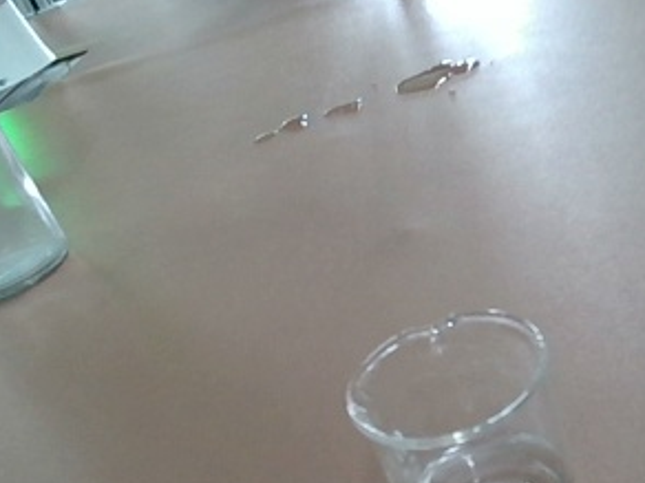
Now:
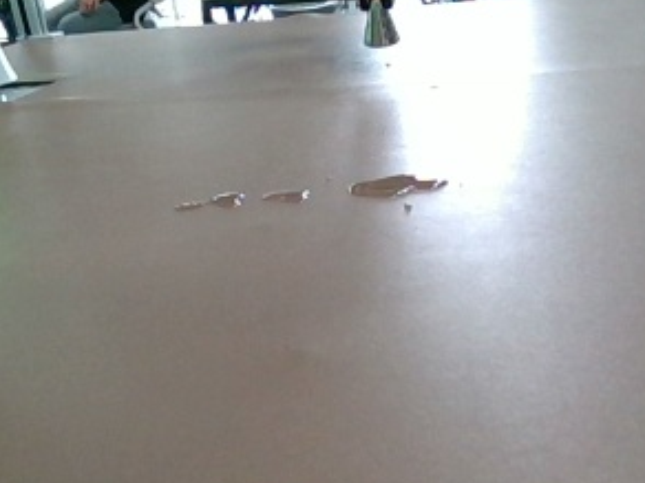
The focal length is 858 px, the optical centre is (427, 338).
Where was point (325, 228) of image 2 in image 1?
[388, 128]
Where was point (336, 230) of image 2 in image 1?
[398, 127]
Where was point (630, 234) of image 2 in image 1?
out of view
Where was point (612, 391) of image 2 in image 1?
out of view
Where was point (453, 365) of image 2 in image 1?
[528, 212]
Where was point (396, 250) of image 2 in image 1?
[454, 133]
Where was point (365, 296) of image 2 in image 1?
[441, 176]
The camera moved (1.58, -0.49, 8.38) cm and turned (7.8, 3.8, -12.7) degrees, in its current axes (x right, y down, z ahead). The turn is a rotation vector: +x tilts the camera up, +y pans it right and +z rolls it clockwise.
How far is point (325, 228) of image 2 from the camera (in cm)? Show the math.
In image 1: (388, 128)
Lens distortion: small
Without the rotation = (388, 128) rotated by (-7.8, -3.8, 12.7) degrees = (366, 238)
Disparity in x = 366 - 325 = 41 px
Pixels from centre = 366 - 427 = -61 px
Depth = (focal length × move right - pixels from centre × move ahead) / disparity = (858 × 1.58 - (-61) × 8.38) / 41 = (1355.64 - (-511.18)) / 41 = 1866.82 / 41 = 45.5 cm
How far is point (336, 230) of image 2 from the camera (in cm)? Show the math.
In image 1: (398, 127)
Lens distortion: small
Without the rotation = (398, 127) rotated by (-7.8, -3.8, 12.7) degrees = (376, 239)
Disparity in x = 376 - 336 = 40 px
Pixels from centre = 376 - 427 = -51 px
Depth = (focal length × move right - pixels from centre × move ahead) / disparity = (858 × 1.58 - (-51) × 8.38) / 40 = (1355.64 - (-427.38)) / 40 = 1783.02 / 40 = 44.6 cm
